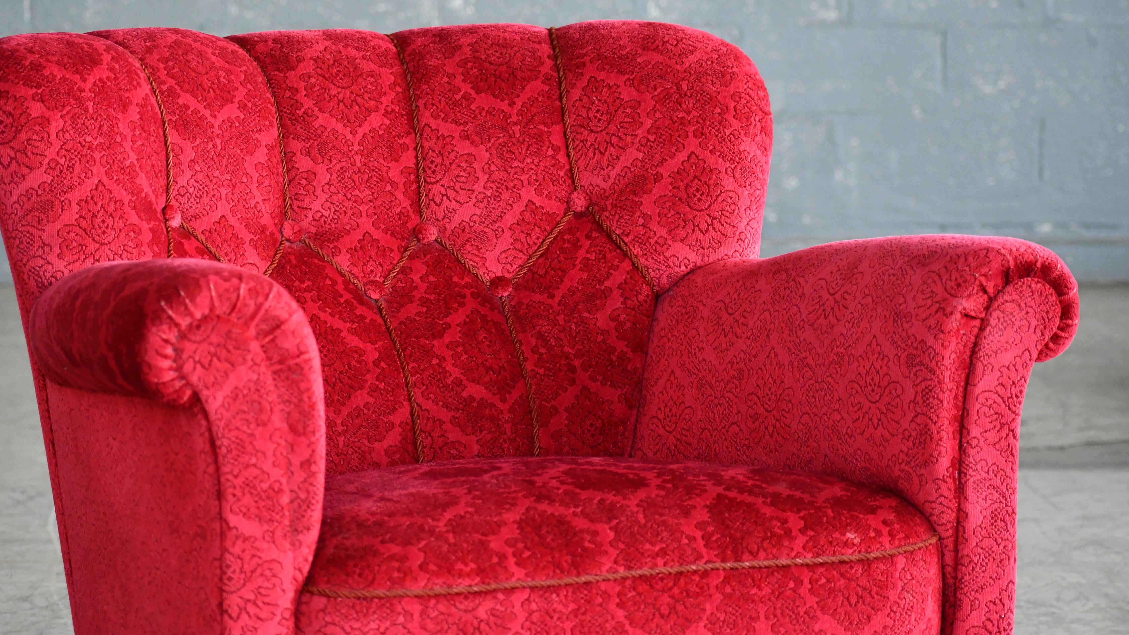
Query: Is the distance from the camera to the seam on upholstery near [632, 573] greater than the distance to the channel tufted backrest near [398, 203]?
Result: No
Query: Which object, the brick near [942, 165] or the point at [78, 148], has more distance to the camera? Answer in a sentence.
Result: From the camera's viewpoint, the farther of the brick near [942, 165] and the point at [78, 148] is the brick near [942, 165].
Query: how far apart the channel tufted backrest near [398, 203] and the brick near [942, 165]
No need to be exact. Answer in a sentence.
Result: The 3D distance between the channel tufted backrest near [398, 203] and the brick near [942, 165] comes to 8 ft.
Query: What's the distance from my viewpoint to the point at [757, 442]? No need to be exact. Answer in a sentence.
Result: Measured from the camera, the point at [757, 442] is 5 ft away.
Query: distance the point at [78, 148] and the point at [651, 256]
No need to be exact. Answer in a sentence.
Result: The point at [78, 148] and the point at [651, 256] sit about 2 ft from each other.
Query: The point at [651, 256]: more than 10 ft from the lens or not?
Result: No
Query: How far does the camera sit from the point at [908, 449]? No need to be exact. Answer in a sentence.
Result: The point at [908, 449] appears at a camera distance of 5 ft.
